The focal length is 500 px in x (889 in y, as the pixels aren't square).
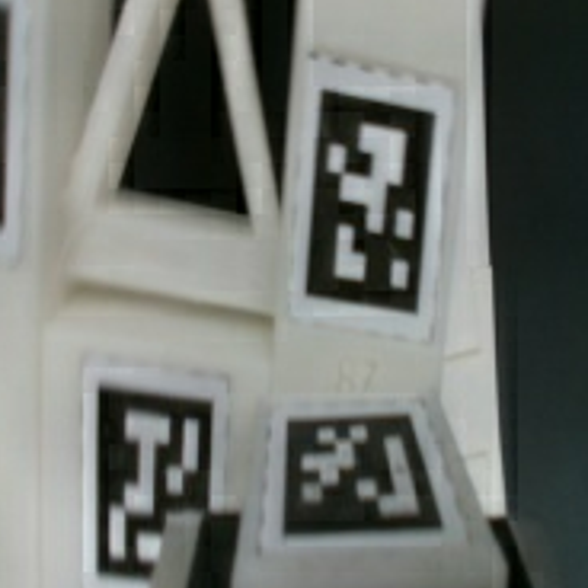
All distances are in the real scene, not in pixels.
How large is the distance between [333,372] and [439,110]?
0.031m

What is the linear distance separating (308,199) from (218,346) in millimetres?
22

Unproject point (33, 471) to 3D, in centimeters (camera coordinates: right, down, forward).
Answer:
(-4.6, 1.8, 9.1)

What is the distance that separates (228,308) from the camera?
96 mm

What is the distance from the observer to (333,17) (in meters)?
0.083

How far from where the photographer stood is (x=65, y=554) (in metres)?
0.093

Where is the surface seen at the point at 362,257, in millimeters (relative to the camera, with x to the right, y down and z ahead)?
(12, -4, 87)

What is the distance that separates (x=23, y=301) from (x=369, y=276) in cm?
5.9

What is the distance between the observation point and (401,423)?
2.99 inches

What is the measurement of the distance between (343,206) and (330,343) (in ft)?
0.046

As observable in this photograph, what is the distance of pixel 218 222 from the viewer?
99 millimetres

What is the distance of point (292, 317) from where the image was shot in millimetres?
89

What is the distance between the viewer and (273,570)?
5.9 centimetres

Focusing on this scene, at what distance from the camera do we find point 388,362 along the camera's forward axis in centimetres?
8.9

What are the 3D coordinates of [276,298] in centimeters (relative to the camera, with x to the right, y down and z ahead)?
(-0.3, 0.0, 8.8)

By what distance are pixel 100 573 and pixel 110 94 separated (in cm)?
4.9

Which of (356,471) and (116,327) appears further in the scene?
(116,327)

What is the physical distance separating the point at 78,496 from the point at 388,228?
0.200ft

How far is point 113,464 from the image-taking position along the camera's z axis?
92 mm

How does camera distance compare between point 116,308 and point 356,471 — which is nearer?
point 356,471
